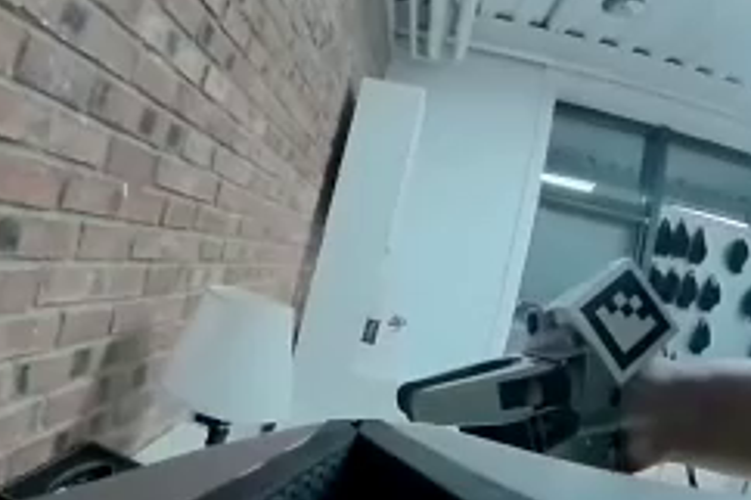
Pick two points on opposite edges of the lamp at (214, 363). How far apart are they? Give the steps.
Real size ≈ 18.8 cm
Opposite edges: (169, 362), (290, 367)
Size in pixels = √((290 − 169)² + (367 − 362)²) = 121 px
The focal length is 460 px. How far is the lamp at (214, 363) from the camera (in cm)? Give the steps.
Distance = focal length × real size ÷ size in pixels = 460 × 18.8 ÷ 121 = 71.5 cm
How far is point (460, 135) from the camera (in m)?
2.97
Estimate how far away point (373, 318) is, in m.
2.61
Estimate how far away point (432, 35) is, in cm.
269.4
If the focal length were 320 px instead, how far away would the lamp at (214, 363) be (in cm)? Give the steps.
Distance = focal length × real size ÷ size in pixels = 320 × 18.8 ÷ 121 = 49.7 cm
